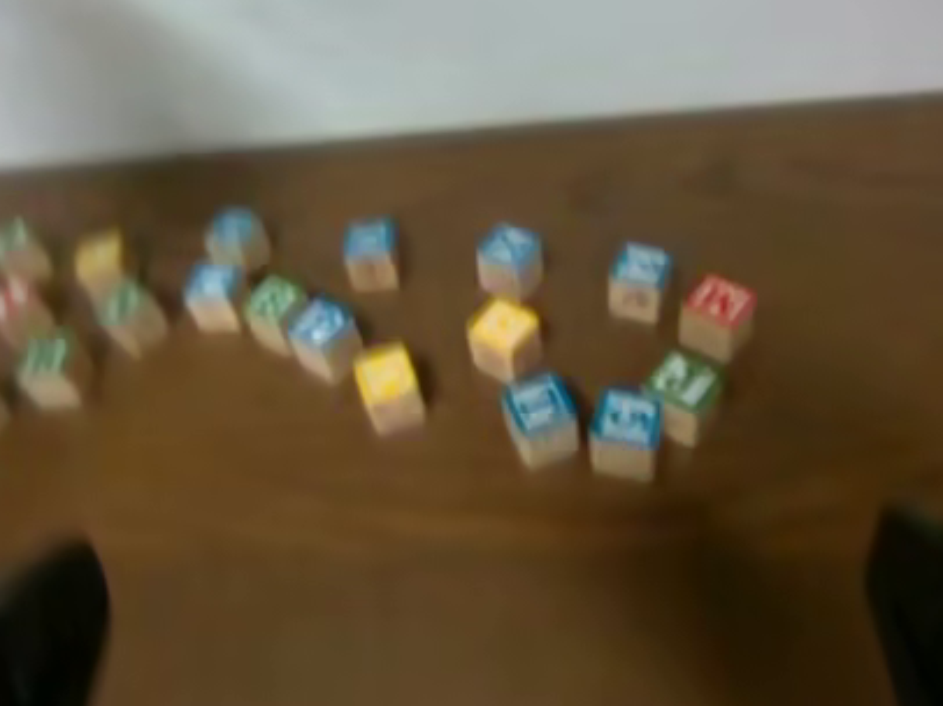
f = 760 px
<question>Does the gripper lie to the left of the pale-yellow-topped wooden cube at column 507, row 323? Return a boolean.</question>
<answer>True</answer>
<question>To get the blue-framed cube at column 512, row 268 over to the acorn cube at column 321, row 333, would it have to go right or left in the image?</question>
<answer>Left.</answer>
<question>moving the gripper 70 centimeters forward: do the fingertips end up past the acorn cube at column 321, row 333? Return a boolean.</question>
<answer>True</answer>
